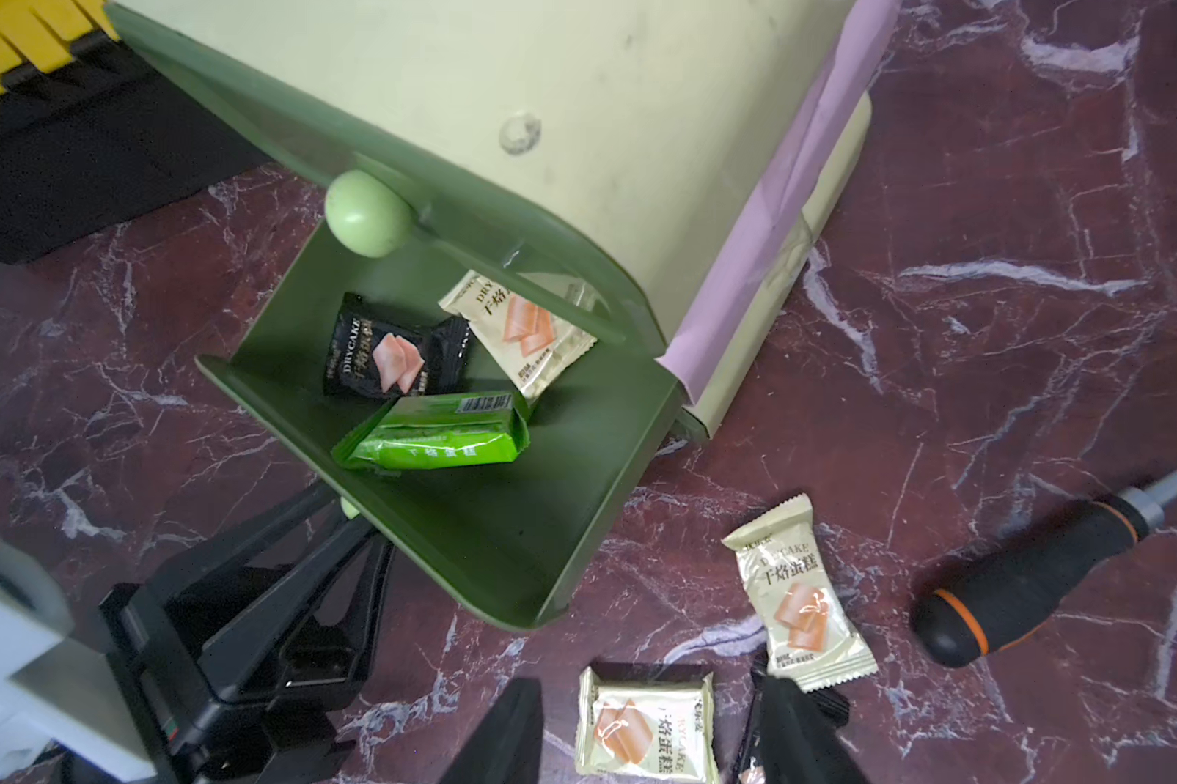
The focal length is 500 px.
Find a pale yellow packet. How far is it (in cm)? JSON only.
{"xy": [818, 651], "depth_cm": 25.7}
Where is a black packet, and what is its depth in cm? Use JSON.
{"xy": [359, 330], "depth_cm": 26.6}
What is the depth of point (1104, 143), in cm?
30.5
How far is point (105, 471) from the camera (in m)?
0.40
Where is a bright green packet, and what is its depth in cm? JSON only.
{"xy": [452, 429], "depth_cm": 20.9}
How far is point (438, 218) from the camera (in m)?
0.15
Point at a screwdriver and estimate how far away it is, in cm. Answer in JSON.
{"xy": [990, 608], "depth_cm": 23.4}
